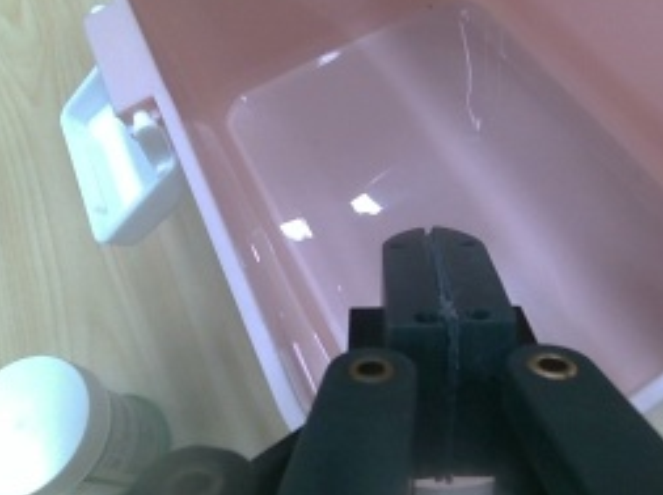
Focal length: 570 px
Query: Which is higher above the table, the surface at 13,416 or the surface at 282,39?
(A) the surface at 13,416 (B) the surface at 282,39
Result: (A) the surface at 13,416
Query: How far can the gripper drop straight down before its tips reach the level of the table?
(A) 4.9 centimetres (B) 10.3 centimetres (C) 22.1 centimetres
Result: (B) 10.3 centimetres
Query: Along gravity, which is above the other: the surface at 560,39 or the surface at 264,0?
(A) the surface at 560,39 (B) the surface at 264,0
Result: (B) the surface at 264,0
